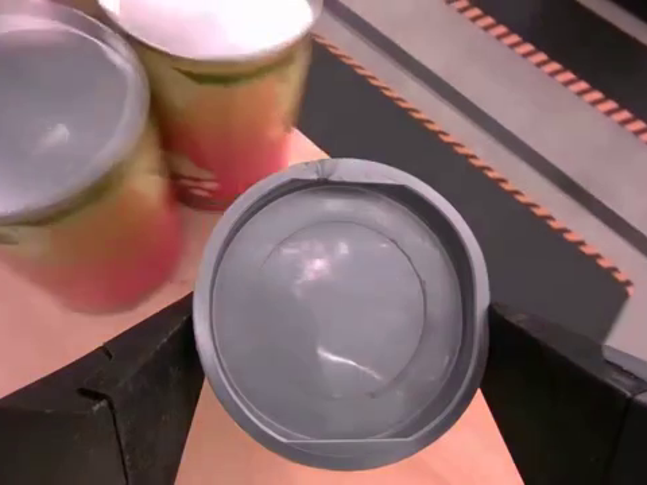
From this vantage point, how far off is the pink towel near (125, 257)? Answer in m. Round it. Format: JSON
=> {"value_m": null}
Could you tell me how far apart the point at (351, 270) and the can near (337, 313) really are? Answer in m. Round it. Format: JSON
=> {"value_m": 0.01}
